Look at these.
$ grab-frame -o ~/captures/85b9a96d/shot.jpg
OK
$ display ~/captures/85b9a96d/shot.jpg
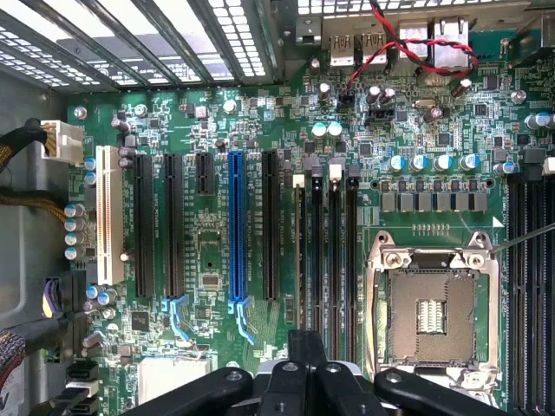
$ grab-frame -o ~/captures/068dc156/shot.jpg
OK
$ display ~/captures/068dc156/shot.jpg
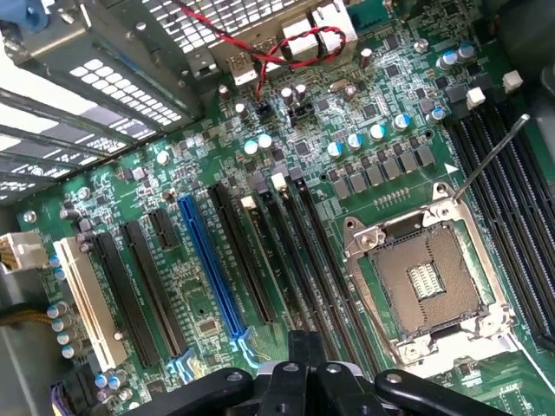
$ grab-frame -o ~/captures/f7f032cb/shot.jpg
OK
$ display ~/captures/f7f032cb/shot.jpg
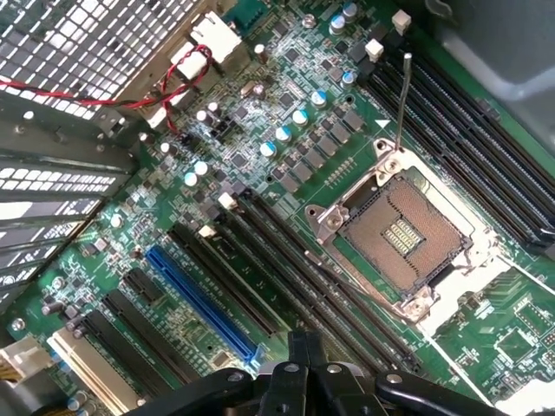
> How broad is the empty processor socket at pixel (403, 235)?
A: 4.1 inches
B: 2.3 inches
B
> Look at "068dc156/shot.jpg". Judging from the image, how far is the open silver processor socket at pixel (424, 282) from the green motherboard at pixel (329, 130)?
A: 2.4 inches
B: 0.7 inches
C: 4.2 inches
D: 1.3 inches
C
